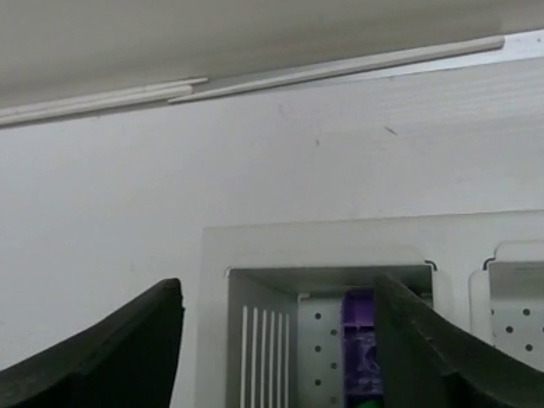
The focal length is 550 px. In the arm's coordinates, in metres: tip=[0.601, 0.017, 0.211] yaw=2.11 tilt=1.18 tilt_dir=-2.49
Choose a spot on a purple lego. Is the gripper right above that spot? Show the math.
Purple lego: at (364, 386)
Where the gripper would land: (344, 324)
Offset right in the image ~ 0.008 m
Offset up in the image ~ -0.027 m
Image right, in the arm's axes = (cos(yaw), sin(yaw)) = (cos(2.11), sin(2.11)) = (-0.513, 0.858)
Image up, in the arm's axes = (-sin(yaw), cos(yaw)) = (-0.858, -0.513)
Move = offset right * image right + offset up * image up = 0.008 * (-0.513, 0.858) + (-0.027) * (-0.858, -0.513) = (0.019, 0.021) m
Goal = tip + move = (0.601, 0.017) + (0.019, 0.021) = (0.620, 0.038) m
Distance to move = sqrt(0.019**2 + 0.021**2) = 0.028 m
Lined up (within 0.02 m)? 0.028 >= 0.02, so no
